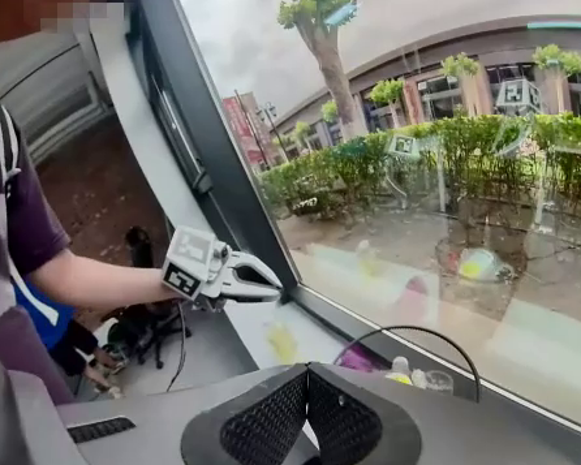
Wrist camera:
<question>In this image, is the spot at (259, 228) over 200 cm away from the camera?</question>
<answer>no</answer>
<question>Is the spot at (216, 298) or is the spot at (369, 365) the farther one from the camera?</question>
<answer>the spot at (369, 365)</answer>
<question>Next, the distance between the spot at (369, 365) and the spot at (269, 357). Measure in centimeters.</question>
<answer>34.8 cm</answer>
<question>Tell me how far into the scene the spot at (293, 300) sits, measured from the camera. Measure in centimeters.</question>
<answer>78.0 cm</answer>
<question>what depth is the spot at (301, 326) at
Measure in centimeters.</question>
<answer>66.7 cm</answer>
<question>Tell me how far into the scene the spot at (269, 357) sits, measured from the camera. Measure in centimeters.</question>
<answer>58.9 cm</answer>
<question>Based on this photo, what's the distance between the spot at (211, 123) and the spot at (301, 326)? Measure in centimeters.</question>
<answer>76.5 cm</answer>
